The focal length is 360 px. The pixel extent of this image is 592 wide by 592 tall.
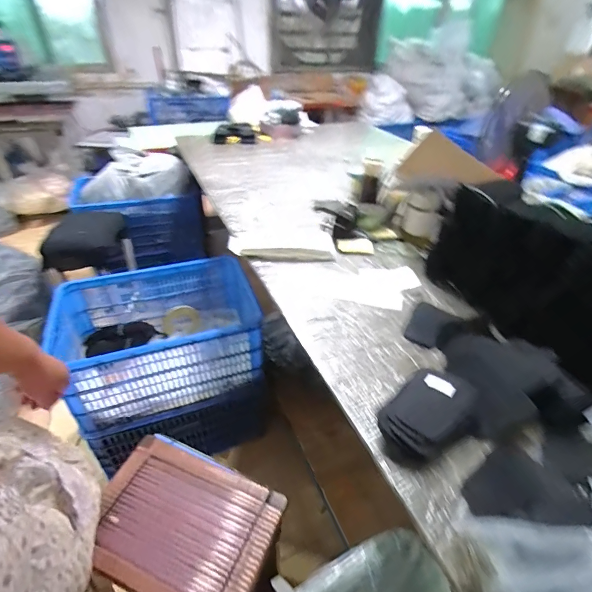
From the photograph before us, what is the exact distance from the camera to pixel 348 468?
3.689 ft

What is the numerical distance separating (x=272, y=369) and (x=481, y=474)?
2.822 ft

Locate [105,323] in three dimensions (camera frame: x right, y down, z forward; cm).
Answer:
(-67.8, 9.8, 128.0)

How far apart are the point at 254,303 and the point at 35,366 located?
0.999 m

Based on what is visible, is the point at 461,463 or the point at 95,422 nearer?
the point at 461,463

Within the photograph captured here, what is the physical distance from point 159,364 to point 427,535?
2.625 ft

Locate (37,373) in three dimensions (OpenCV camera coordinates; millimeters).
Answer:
(-359, 108, 499)

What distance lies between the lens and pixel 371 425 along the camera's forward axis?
0.587 meters

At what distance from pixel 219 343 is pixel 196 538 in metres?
0.515

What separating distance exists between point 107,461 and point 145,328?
0.461 meters

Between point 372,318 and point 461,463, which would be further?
point 372,318

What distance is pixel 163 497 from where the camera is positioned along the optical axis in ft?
2.195

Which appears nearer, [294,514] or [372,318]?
[372,318]

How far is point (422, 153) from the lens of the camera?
108.2 cm

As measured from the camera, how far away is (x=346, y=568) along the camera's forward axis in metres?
0.508

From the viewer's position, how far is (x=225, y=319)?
1452 mm

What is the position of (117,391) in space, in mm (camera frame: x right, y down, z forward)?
(-507, 272, 1022)

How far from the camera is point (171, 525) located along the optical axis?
0.638 m

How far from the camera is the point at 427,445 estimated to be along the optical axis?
0.536 m

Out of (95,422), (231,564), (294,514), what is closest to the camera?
(231,564)

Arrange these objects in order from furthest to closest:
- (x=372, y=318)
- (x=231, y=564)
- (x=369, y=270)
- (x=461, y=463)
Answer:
(x=369, y=270), (x=372, y=318), (x=231, y=564), (x=461, y=463)

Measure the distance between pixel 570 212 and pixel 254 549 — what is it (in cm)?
90.3

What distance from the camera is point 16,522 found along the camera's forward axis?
0.250 metres
